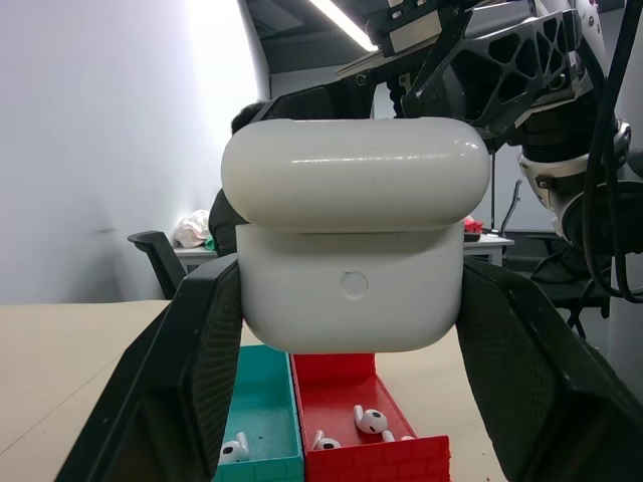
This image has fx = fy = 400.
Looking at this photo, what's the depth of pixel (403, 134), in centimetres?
~7.5 centimetres
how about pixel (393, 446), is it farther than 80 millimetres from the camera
yes
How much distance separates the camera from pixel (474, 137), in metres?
~0.075 metres
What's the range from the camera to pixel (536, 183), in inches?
~11.7 inches
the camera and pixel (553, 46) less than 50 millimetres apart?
no
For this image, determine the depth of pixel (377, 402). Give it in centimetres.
~32.1 centimetres
